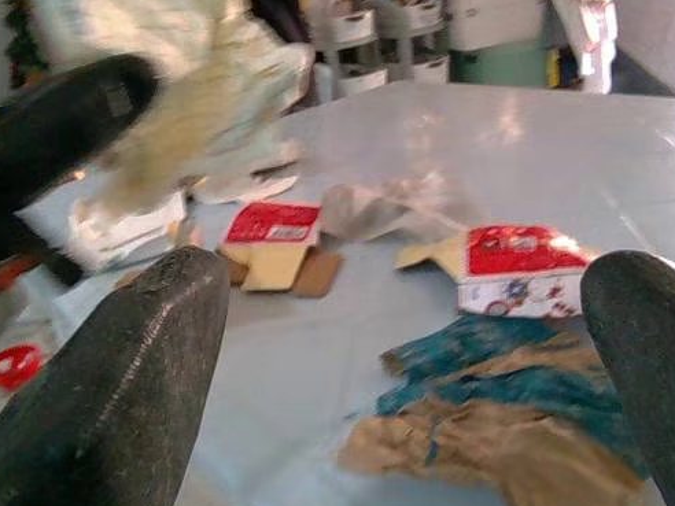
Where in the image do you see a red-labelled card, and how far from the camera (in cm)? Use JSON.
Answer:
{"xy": [272, 229], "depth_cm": 50.9}

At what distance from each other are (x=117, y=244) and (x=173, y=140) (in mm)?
320

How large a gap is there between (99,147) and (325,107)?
823mm

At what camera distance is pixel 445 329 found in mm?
350

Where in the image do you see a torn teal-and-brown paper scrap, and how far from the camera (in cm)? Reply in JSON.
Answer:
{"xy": [512, 425], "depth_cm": 25.2}

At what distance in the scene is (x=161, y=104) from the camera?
24.8 centimetres

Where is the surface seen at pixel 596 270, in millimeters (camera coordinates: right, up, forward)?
(45, -3, 95)

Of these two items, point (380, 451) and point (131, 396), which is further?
point (380, 451)

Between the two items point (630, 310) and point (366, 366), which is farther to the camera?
point (366, 366)

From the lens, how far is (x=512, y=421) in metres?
0.255

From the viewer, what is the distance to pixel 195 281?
0.088 meters

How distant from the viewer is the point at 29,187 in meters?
0.203

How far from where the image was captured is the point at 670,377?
7.5 cm

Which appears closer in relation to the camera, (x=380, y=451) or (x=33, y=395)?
(x=33, y=395)

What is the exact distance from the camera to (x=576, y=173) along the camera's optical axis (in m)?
0.584

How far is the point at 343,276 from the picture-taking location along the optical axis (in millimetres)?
454

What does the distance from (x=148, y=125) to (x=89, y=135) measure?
0.045 meters

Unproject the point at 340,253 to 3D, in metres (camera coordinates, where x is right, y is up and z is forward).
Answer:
(0.003, 0.000, 0.486)
